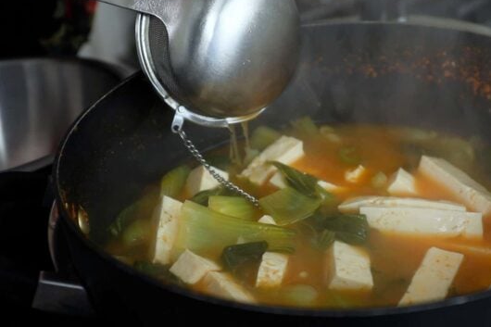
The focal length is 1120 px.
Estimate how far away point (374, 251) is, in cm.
51.1
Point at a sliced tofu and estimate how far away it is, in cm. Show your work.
Pixel: (396, 202)
Edge pixels: (339, 205), (465, 207)
Size in the image = sqrt((465 - 339)^2 + (207 - 205)^2) = 126 px
Real size ≈ 6.0 cm
Depth = focal length * real size / size in the image = 1120 * 6.0 / 126 = 53.3 cm
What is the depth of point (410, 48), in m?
0.597
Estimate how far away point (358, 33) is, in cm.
59.3
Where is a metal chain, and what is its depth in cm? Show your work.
Pixel: (212, 169)
Edge pixels: (173, 128), (258, 206)
Size in the image = sqrt((258 - 173)^2 + (206 - 128)^2) = 115 px
Real size ≈ 5.6 cm
Depth = focal length * real size / size in the image = 1120 * 5.6 / 115 = 54.5 cm
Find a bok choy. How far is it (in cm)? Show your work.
Pixel: (225, 232)
Edge pixels: (179, 227), (294, 238)
Size in the image = sqrt((294 - 179)^2 + (238 - 227)^2) = 116 px
Real size ≈ 5.2 cm
Depth = focal length * real size / size in the image = 1120 * 5.2 / 116 = 50.2 cm
